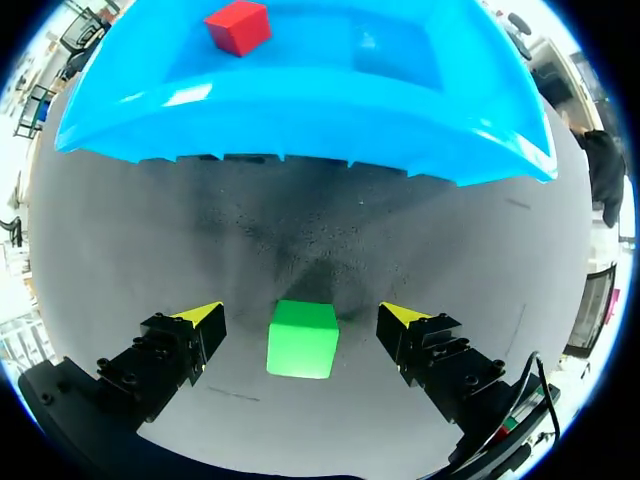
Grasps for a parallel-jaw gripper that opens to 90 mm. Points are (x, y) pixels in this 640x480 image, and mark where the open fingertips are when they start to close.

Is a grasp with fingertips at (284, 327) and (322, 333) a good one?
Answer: No

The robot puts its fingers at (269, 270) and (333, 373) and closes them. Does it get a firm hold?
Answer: Yes

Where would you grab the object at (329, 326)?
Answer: [[255, 325], [352, 332]]

